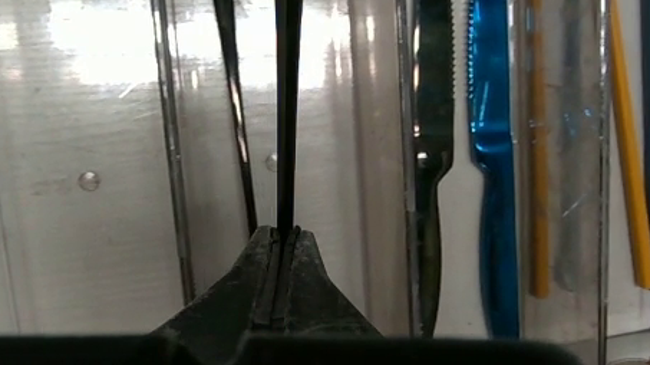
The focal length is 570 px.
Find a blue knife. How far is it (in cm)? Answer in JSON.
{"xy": [488, 32], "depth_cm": 25.8}
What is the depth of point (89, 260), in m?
0.241
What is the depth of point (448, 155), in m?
0.262
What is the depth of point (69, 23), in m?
0.227
